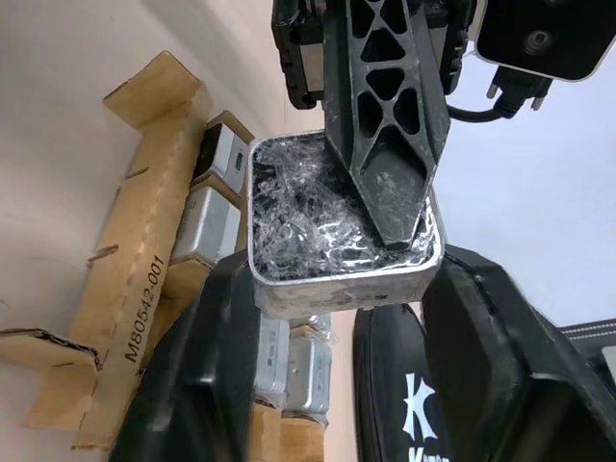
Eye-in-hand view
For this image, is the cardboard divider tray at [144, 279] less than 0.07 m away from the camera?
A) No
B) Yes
A

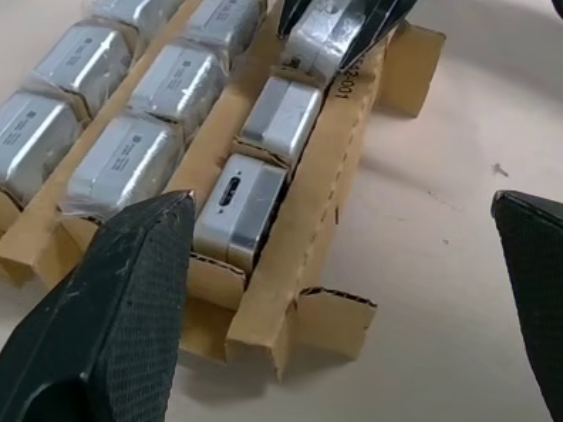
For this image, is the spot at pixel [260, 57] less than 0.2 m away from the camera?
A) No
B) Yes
A

